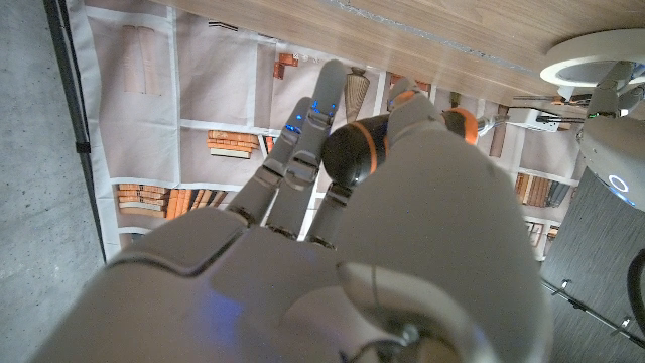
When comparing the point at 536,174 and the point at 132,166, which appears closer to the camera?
the point at 132,166

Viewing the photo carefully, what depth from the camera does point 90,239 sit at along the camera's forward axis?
679 millimetres

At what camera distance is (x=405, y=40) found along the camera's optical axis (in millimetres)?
397

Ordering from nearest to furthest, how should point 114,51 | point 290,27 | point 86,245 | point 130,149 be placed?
point 290,27 < point 114,51 < point 130,149 < point 86,245

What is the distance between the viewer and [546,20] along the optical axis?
257 mm

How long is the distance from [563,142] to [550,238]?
0.355m

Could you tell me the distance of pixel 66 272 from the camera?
0.685 m

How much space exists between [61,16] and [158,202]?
1.338 feet

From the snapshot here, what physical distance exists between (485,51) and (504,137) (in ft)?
1.704

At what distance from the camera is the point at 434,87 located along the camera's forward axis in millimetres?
665

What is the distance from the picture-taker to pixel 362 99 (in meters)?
0.620

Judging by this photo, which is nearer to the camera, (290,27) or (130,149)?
(290,27)

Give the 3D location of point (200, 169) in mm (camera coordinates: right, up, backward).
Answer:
(-346, 49, -612)

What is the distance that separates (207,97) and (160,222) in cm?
35.6

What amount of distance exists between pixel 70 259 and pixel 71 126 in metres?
0.400

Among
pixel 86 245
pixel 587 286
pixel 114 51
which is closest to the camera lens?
pixel 114 51

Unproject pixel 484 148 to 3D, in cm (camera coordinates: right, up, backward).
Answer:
(52.4, 12.5, -74.5)

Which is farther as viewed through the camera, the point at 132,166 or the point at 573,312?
the point at 573,312

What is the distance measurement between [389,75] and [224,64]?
0.430 meters

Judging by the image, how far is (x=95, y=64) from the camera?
50.4 centimetres

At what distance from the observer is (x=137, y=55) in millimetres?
508

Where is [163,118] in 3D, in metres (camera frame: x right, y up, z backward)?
(-0.408, 0.164, -0.560)

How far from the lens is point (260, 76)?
56.4 cm
